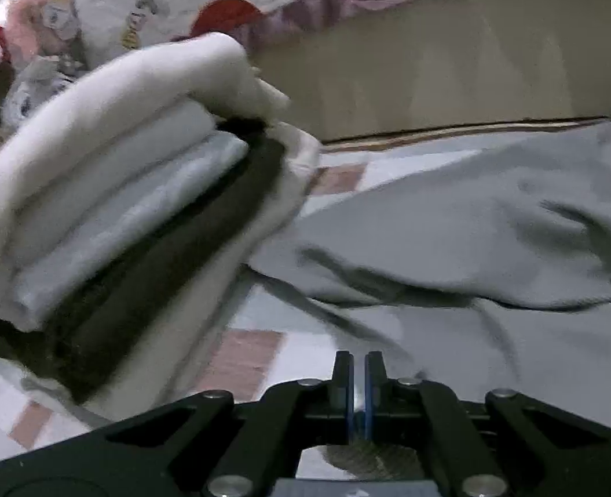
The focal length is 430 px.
[request] How far back from the lens is the spot at pixel (x=465, y=37)? Give it in cm. Number only.
[reply] 42.5
[request] From this vantage point, how far off is the grey garment at (x=552, y=245)? Give it in cm. Number only.
[reply] 26.6
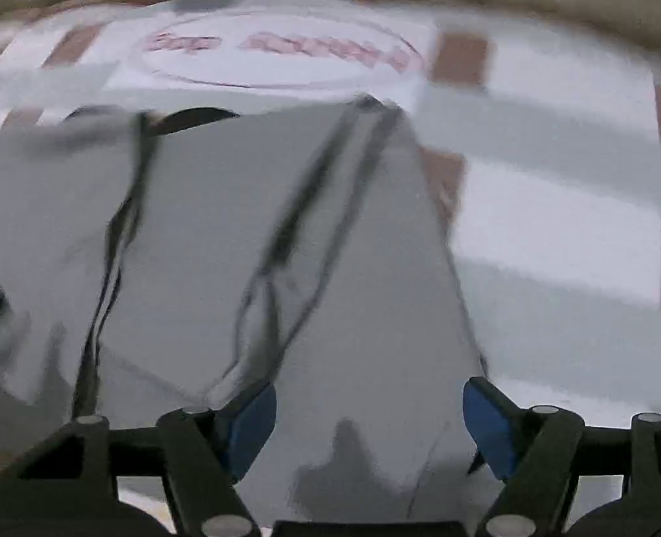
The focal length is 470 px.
[request] How far back from the lens is the spot at pixel (x=556, y=242)? Give it in cm. Number only.
[reply] 26.8
[request] From this vantage point, how far off is the pink oval label at (x=278, y=48)? Give it in cm. Number only.
[reply] 37.8
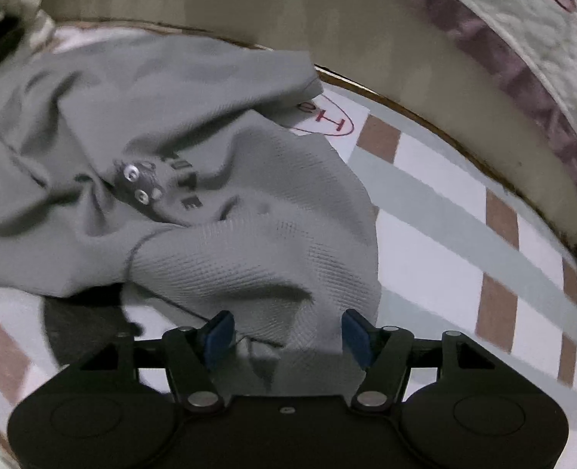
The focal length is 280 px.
[request] How far back from the lens is the spot at pixel (x=503, y=123)? Give it in cm. Number only.
[reply] 26.5
[request] From this vantage point, how far off is the checked blanket at (x=436, y=231)? Give it in cm. Number only.
[reply] 25.8
